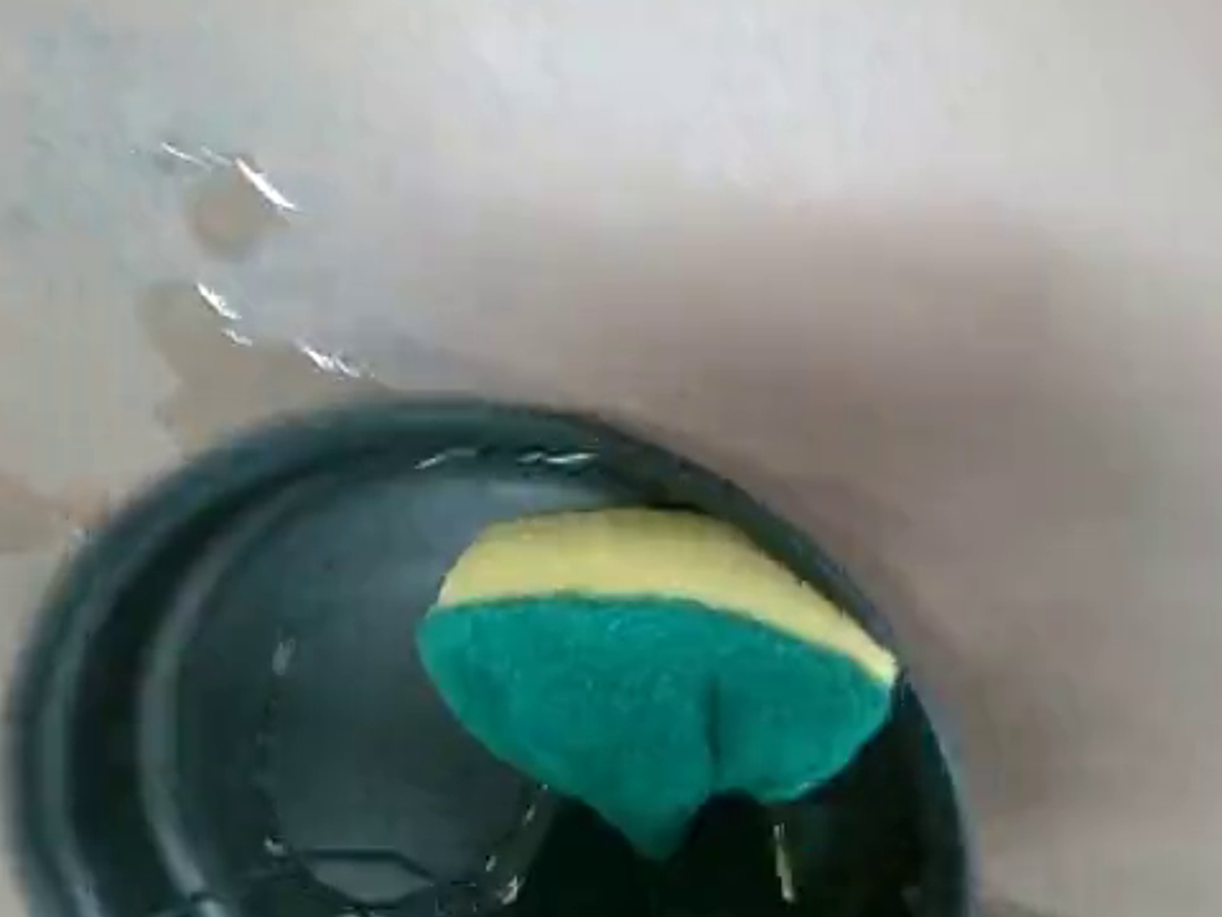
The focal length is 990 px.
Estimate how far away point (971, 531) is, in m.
0.165
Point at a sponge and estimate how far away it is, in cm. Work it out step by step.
Position in the image: (632, 658)
Edges: (481, 538), (809, 789)
Size in the image = sqrt((809 - 481)^2 + (789 - 538)^2) = 413 px
Real size: about 6.1 cm
Distance from the camera = focal length * real size / size in the image = 990 * 6.1 / 413 = 14.6 cm
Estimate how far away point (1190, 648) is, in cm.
16.7
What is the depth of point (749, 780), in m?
0.138
